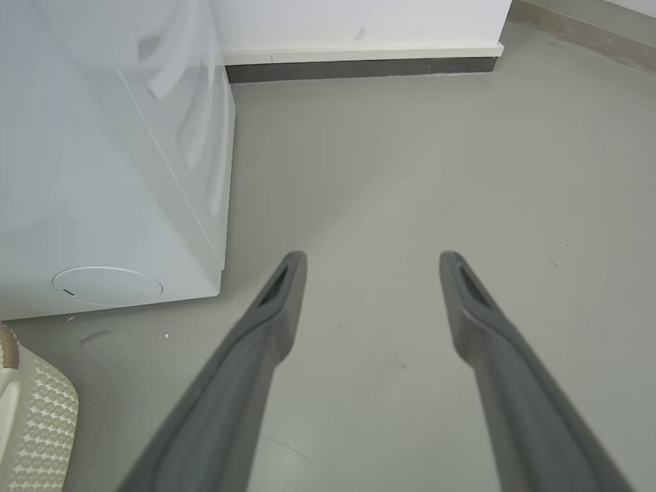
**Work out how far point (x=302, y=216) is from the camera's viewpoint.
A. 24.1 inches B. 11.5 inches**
A. 24.1 inches

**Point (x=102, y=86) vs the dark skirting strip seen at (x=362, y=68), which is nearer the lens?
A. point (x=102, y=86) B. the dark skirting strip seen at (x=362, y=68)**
A. point (x=102, y=86)

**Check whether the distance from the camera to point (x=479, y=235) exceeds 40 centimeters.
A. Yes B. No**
A. Yes

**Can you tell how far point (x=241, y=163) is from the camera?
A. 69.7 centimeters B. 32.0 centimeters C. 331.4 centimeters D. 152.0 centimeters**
A. 69.7 centimeters

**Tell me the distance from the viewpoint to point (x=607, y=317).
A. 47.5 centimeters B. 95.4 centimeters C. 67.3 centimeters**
A. 47.5 centimeters

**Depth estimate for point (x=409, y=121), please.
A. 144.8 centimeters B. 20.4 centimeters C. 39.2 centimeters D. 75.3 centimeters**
D. 75.3 centimeters

